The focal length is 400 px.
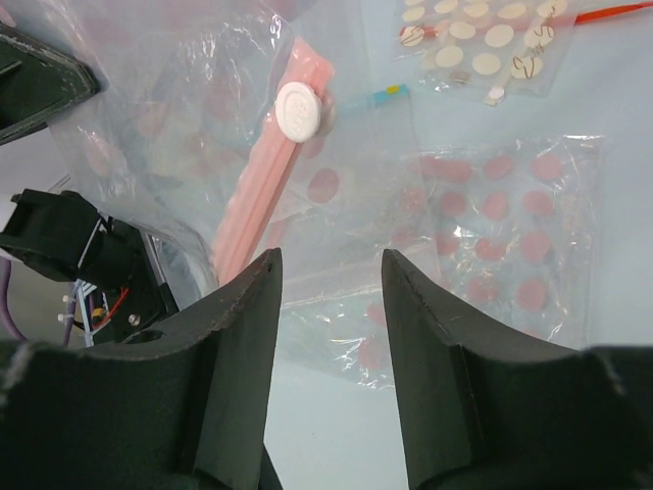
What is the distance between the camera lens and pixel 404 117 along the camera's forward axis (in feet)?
1.604

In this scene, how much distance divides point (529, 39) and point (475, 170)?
198 mm

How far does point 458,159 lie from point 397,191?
0.074 metres

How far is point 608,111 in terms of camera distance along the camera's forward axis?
379 mm

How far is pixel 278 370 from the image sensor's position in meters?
0.377

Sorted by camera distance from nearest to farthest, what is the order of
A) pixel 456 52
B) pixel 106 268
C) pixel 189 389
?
pixel 189 389
pixel 106 268
pixel 456 52

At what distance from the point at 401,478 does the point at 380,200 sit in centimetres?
27.1

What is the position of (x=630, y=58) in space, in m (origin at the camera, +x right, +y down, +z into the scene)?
(0.310, -0.178, 0.400)

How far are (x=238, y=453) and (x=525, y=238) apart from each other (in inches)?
12.76

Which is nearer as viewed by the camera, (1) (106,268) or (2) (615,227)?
(2) (615,227)

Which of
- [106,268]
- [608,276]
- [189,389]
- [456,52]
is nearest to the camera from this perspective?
[189,389]

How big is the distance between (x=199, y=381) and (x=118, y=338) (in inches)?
16.57

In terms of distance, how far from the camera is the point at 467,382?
6.3cm

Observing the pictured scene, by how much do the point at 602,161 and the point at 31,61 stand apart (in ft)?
1.426

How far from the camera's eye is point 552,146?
0.384 meters

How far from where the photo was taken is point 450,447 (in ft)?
0.241

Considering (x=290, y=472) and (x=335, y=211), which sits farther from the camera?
(x=335, y=211)

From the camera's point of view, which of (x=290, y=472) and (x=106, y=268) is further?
(x=106, y=268)

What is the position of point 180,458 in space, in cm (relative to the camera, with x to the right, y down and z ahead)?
(-2.8, 4.1, 6.6)

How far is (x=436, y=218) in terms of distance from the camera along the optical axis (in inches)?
15.52

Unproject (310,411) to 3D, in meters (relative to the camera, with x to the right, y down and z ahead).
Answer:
(-0.023, 0.166, 0.343)

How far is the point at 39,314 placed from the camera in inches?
21.57

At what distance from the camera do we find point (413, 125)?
18.74 inches
